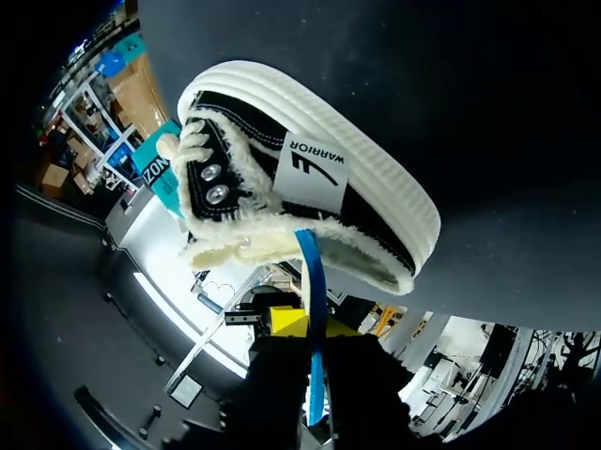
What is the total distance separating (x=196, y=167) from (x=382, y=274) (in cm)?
13.2

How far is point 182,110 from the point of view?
0.112 m

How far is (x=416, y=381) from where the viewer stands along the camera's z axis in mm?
3126

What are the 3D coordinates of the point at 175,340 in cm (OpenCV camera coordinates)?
(-216.6, 159.7, 222.7)

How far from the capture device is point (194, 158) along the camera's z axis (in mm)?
94

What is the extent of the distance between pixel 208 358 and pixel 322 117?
3456 mm

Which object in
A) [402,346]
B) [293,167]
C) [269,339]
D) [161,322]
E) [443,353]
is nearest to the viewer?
[269,339]

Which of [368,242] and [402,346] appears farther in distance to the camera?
[402,346]

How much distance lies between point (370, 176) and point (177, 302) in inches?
134.40

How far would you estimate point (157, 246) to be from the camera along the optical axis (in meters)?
2.527

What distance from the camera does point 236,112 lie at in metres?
0.098

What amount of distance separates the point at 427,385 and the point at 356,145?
5189mm

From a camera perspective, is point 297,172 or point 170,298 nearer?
point 297,172

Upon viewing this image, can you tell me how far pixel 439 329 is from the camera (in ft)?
3.970

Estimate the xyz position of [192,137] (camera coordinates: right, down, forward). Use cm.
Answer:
(-7.9, -6.7, 9.9)

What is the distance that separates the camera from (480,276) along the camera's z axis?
0.382 ft

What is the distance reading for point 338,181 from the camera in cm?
9.8

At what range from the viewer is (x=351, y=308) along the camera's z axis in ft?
6.298

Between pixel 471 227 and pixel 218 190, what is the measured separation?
149mm

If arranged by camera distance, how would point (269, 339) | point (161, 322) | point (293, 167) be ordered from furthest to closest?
point (161, 322)
point (293, 167)
point (269, 339)

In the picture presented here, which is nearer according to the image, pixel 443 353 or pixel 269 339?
pixel 269 339

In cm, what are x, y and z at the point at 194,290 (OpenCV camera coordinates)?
(-109.7, 47.4, 155.1)

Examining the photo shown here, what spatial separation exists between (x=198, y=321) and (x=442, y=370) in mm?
5009
